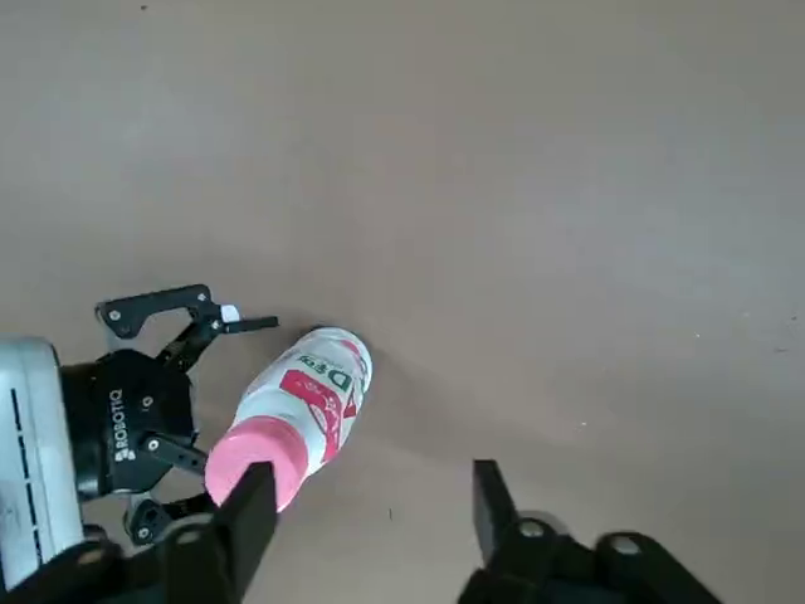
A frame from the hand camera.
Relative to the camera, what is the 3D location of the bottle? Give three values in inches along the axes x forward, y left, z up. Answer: (8.7, 1.9, -1.9)
